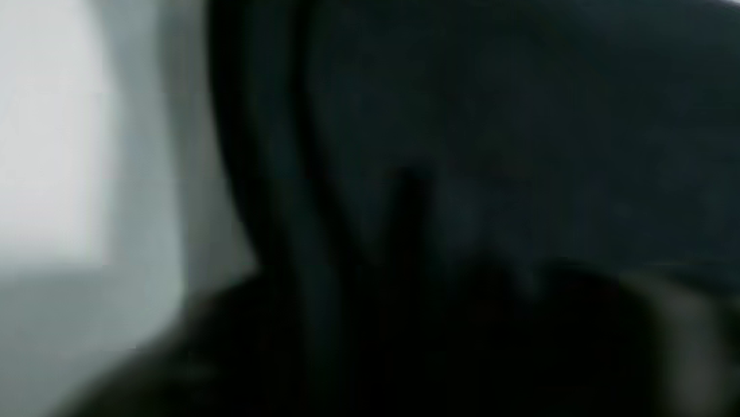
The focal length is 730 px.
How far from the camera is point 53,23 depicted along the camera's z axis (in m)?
0.124

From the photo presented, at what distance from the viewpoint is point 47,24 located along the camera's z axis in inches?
4.88

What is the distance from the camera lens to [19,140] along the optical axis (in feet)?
0.391

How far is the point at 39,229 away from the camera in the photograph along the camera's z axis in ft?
0.383

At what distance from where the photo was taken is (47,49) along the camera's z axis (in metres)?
0.123

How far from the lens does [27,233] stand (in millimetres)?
116

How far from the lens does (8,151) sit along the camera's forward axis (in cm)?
11.8

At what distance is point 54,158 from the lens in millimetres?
120
